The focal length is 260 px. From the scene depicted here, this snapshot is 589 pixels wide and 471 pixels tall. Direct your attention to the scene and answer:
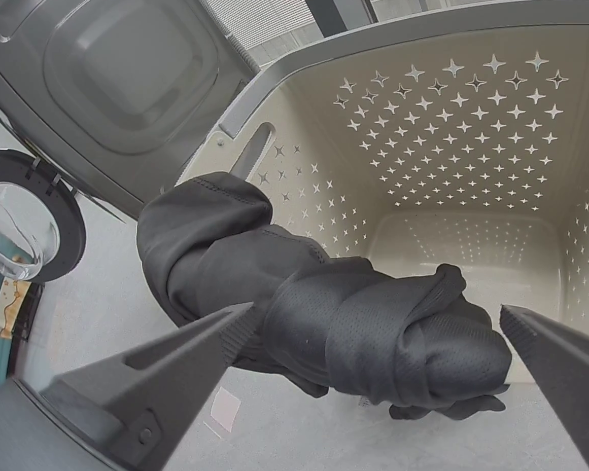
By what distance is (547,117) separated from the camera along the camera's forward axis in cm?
16.5

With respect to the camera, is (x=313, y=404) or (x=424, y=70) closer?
(x=424, y=70)

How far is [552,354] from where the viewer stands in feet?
0.184

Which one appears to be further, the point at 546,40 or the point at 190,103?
the point at 190,103

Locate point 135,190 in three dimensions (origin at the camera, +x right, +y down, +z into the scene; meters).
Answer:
(-0.256, -0.059, 0.406)

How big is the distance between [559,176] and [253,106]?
383mm

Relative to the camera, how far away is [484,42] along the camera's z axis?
14.8 cm

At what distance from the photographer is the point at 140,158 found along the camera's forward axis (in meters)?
0.402

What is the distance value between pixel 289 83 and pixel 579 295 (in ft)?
1.437

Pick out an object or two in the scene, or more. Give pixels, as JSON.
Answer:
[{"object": "garment", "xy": [362, 332]}]

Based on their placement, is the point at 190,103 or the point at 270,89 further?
the point at 190,103

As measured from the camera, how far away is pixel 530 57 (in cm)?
13.1

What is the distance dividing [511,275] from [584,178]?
18.7 cm

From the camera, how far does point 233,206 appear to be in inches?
8.23

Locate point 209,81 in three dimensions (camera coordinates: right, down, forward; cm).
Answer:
(-17.7, -28.0, 45.7)

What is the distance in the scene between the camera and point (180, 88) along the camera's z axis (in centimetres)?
42.1

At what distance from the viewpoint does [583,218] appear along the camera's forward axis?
18.9 centimetres

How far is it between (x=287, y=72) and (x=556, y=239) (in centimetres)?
45.6
